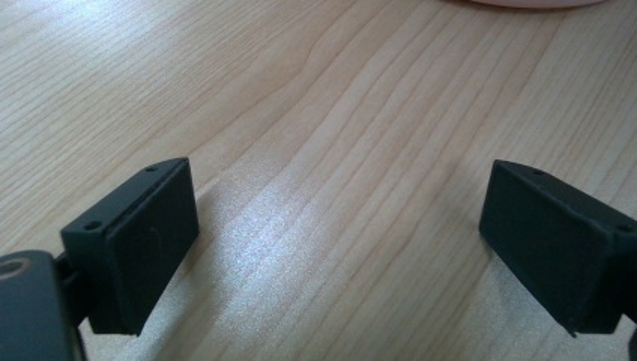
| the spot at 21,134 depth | 115 millimeters |
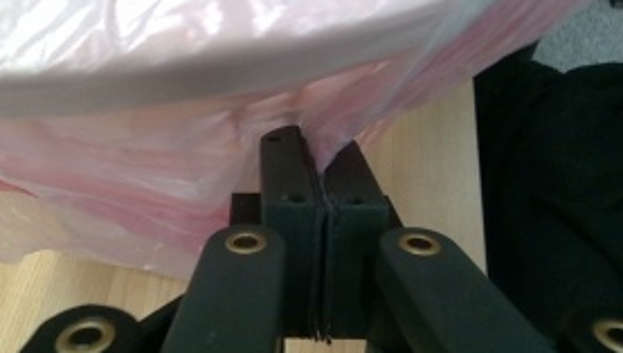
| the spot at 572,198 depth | 344 millimeters |
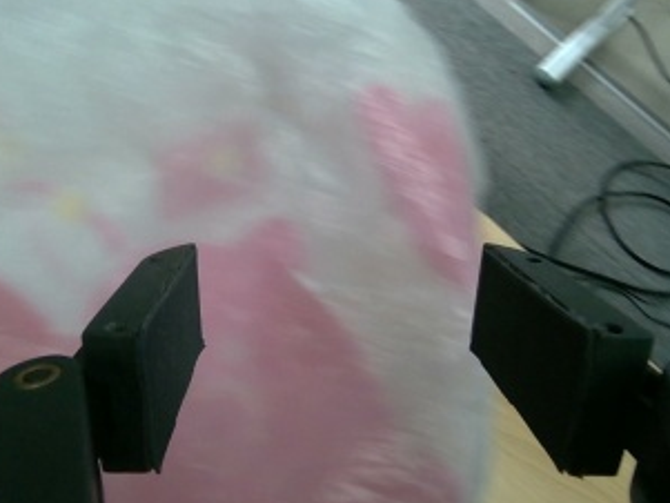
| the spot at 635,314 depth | 1248 millimeters |
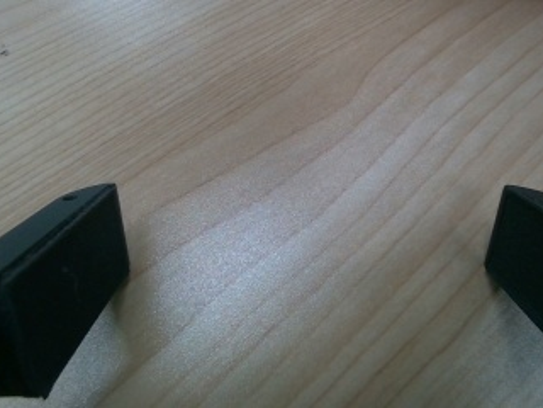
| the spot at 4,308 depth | 56 millimeters |
